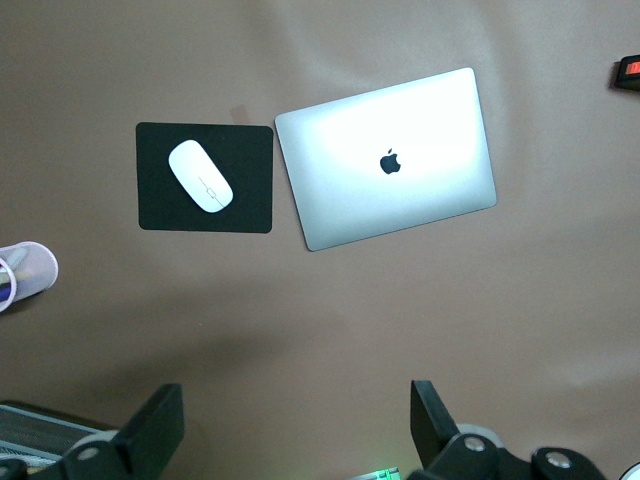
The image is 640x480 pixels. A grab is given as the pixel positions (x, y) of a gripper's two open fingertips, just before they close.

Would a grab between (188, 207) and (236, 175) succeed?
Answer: Yes

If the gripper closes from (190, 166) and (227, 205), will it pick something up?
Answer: No

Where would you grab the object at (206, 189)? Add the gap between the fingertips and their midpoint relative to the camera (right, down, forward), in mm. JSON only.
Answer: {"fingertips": [[182, 192], [223, 162]], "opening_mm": 77, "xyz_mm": [-182, -101, 586]}

